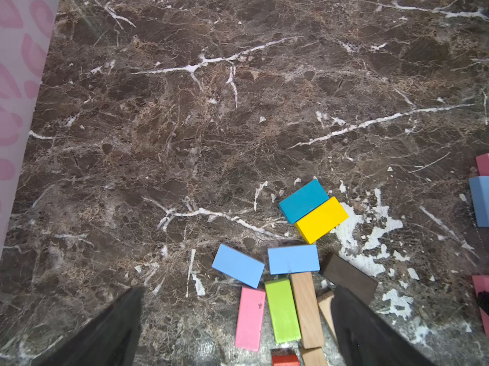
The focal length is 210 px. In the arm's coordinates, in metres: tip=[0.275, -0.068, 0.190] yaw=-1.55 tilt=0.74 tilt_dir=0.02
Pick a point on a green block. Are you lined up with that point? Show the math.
Green block: at (278, 288)
Where the gripper would land if lowered vertically: (236, 264)
Error right in the image ≈ 0.050 m
Error up in the image ≈ -0.026 m
Image right, in the arm's axes = (cos(yaw), sin(yaw)) = (cos(-1.55), sin(-1.55)) = (0.021, -1.000)
Image up, in the arm's axes = (-sin(yaw), cos(yaw)) = (1.000, 0.021)
Move = error right × image right + error up × image up = 0.050 × (0.021, -1.000) + (-0.026) × (1.000, 0.021) = (-0.025, -0.051) m
Goal = tip + move = (0.275, -0.068) + (-0.025, -0.051) = (0.250, -0.119) m
Length of the move = √((-0.025)² + (-0.051)²) = 0.057 m
Lined up (within 0.02 m)? 0.057 ≥ 0.02, so no
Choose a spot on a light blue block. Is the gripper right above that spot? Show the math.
Light blue block: at (233, 263)
Where the gripper would land if lowered vertically: (236, 264)
Error right in the image ≈ -0.003 m
Error up in the image ≈ 0.001 m
Image right, in the arm's axes = (cos(yaw), sin(yaw)) = (cos(-1.55), sin(-1.55)) = (0.021, -1.000)
Image up, in the arm's axes = (-sin(yaw), cos(yaw)) = (1.000, 0.021)
Move = error right × image right + error up × image up = -0.003 × (0.021, -1.000) + 0.001 × (1.000, 0.021) = (0.001, 0.003) m
Goal = tip + move = (0.275, -0.068) + (0.001, 0.003) = (0.276, -0.065) m
Length of the move = √(0.001² + 0.003²) = 0.003 m
Lined up (within 0.02 m)? 0.003 < 0.02, so yes
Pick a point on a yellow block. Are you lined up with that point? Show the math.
Yellow block: at (323, 219)
Where the gripper would land if lowered vertically: (236, 264)
Error right in the image ≈ 0.111 m
Error up in the image ≈ 0.051 m
Image right, in the arm's axes = (cos(yaw), sin(yaw)) = (cos(-1.55), sin(-1.55)) = (0.021, -1.000)
Image up, in the arm's axes = (-sin(yaw), cos(yaw)) = (1.000, 0.021)
Move = error right × image right + error up × image up = 0.111 × (0.021, -1.000) + 0.051 × (1.000, 0.021) = (0.053, -0.110) m
Goal = tip + move = (0.275, -0.068) + (0.053, -0.110) = (0.328, -0.178) m
Length of the move = √(0.053² + (-0.110)²) = 0.122 m
Lined up (within 0.02 m)? 0.122 ≥ 0.02, so no
